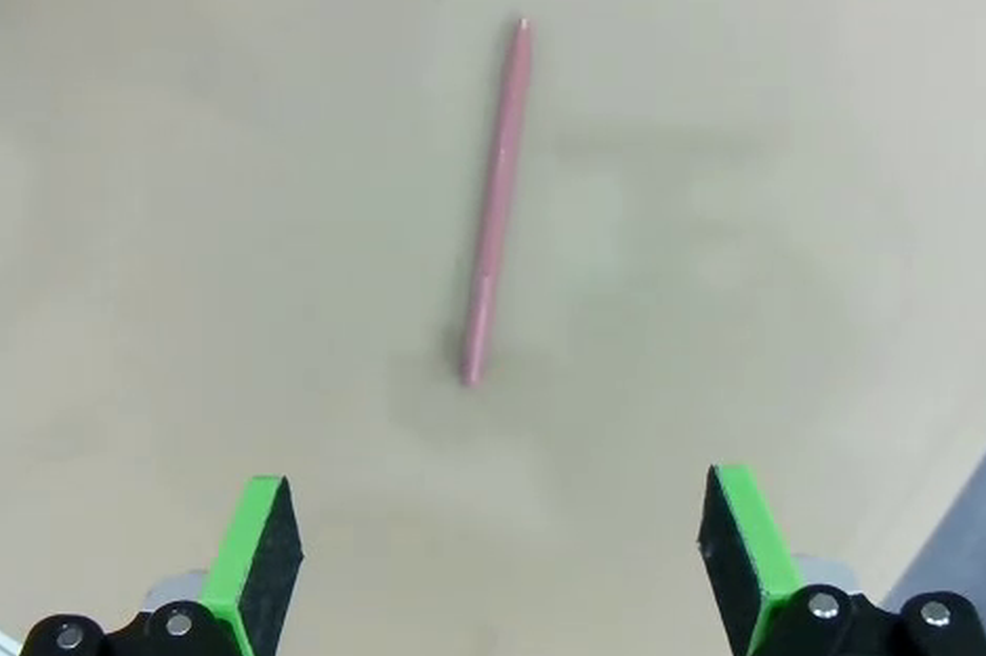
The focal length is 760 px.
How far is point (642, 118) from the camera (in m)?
0.284
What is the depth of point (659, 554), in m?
0.317
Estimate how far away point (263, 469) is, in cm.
30.3
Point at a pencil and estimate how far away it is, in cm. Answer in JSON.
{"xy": [522, 43], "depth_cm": 27.3}
